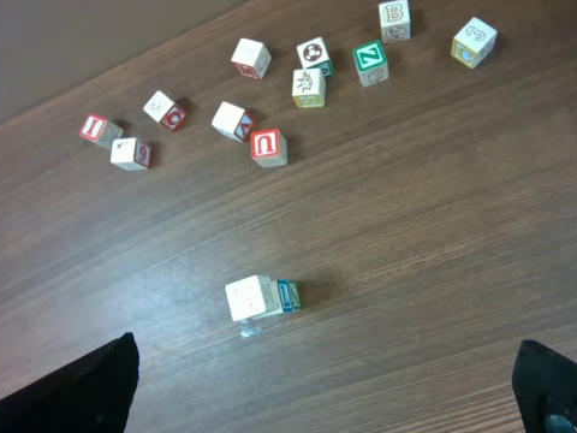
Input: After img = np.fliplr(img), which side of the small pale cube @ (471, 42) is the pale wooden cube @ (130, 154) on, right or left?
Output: right
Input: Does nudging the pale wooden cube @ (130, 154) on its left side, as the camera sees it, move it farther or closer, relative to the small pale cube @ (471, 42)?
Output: closer
